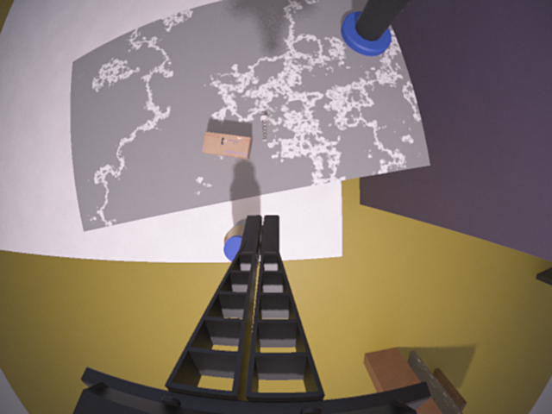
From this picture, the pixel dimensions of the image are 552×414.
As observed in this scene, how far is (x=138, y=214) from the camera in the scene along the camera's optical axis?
381 mm

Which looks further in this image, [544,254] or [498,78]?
[498,78]

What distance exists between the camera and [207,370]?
69 millimetres

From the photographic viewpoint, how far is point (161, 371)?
1418 millimetres

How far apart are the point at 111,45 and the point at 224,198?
40.0 centimetres

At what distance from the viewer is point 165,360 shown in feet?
4.616

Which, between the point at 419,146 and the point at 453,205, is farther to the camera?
the point at 453,205

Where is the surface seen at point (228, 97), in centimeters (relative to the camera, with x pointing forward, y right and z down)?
(36.3, -7.5, -17.2)

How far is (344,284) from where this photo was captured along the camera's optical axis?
52.81 inches

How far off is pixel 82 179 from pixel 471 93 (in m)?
0.826

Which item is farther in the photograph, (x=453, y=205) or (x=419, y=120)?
(x=453, y=205)

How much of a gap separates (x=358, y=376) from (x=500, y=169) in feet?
5.433

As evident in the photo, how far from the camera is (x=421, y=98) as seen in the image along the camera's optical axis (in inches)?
23.91

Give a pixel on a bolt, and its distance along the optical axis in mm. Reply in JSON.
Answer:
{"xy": [264, 126], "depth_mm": 360}

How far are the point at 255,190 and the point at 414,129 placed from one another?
0.285 m

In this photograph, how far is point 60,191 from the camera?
379 millimetres

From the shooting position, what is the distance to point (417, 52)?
563 millimetres

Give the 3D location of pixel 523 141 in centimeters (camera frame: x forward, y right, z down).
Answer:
(27.5, 43.7, -11.5)

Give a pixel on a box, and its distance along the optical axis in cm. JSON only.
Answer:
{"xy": [227, 145], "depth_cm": 34.1}
